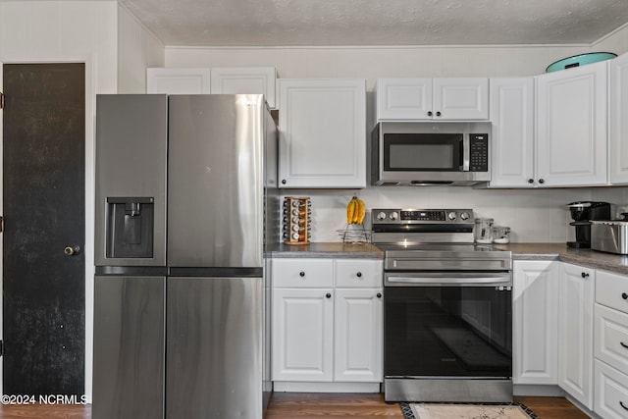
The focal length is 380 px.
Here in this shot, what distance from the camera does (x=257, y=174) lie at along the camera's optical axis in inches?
80.0

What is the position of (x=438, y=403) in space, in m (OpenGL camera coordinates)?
(0.76, -1.19, -2.32)

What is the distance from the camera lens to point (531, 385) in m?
2.43

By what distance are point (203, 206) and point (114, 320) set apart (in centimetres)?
78

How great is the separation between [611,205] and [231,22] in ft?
9.90

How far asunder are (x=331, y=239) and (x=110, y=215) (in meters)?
1.57

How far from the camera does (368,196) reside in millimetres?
2990

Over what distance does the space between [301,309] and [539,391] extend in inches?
63.4

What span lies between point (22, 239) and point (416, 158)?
2594 millimetres

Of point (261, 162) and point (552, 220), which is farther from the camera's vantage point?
point (552, 220)

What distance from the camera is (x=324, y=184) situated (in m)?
2.70

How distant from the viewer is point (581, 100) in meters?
2.46

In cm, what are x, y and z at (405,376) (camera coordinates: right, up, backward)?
(56, -102, -233)

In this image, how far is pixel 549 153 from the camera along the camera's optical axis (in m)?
2.59

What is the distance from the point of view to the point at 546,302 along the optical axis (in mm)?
2320

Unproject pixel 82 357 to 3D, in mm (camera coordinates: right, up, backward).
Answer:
(-1437, -921, -2365)

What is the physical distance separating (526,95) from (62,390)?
3590 mm

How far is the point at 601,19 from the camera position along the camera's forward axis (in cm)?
257

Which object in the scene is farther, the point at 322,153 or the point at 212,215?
the point at 322,153

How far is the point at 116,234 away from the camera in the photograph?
206 centimetres

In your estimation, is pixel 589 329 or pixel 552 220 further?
pixel 552 220
